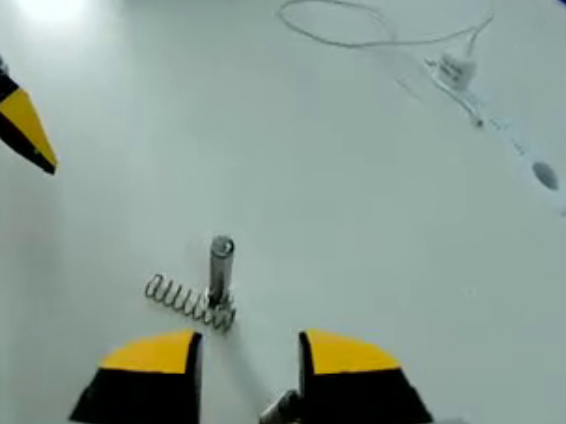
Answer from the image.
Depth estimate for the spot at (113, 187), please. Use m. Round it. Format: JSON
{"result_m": 0.26}

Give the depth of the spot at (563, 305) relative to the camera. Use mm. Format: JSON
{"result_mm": 259}

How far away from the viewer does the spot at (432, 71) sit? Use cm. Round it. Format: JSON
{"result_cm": 45}

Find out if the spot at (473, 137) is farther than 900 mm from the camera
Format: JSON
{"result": false}

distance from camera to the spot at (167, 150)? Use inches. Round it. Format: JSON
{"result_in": 12}

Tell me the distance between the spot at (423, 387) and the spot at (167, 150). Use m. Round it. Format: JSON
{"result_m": 0.25}

